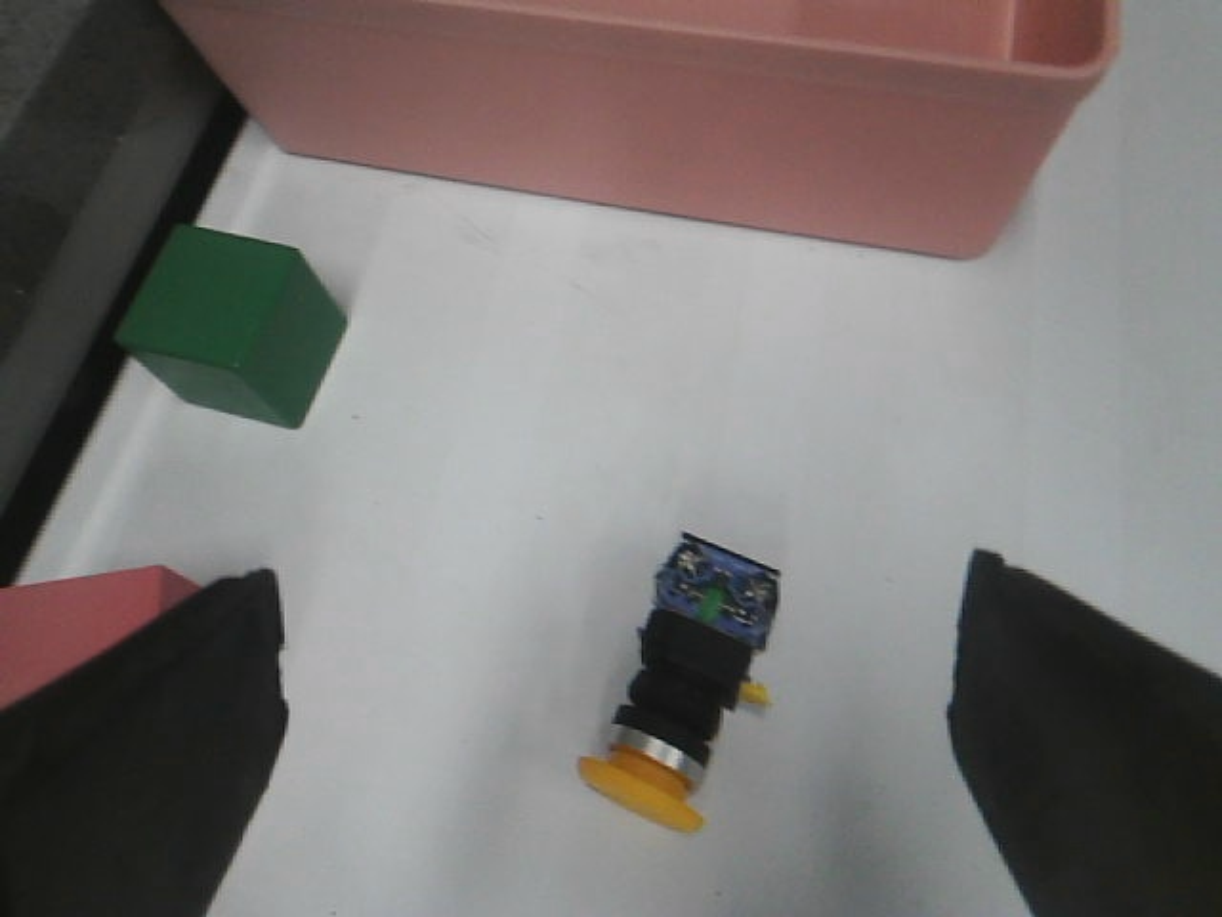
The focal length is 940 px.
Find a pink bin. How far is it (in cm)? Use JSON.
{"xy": [881, 123], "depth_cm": 28.5}
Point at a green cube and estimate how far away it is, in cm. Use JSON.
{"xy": [231, 319], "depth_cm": 30.5}
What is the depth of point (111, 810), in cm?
7.9
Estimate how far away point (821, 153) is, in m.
0.305
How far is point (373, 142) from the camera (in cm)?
36.8
